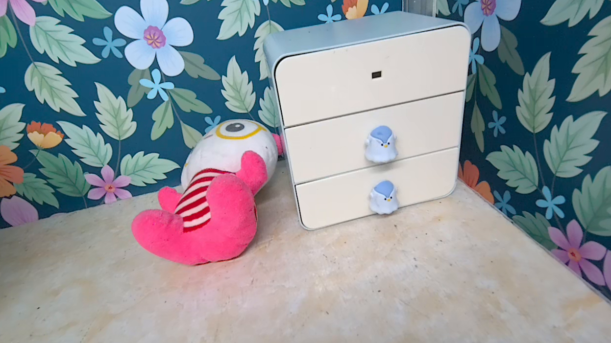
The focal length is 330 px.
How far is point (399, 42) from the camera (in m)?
0.278
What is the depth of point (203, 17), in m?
0.416
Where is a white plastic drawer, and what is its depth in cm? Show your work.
Pixel: (354, 78)
Opposite edges: (277, 93), (468, 55)
Span in pixels = sqrt((468 - 277)^2 + (93 - 55)^2) = 195 px
Actual span: about 17.3 cm
Depth = focal length * actual span / span in pixels = 330 * 17.3 / 195 = 29.3 cm
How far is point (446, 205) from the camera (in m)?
0.361
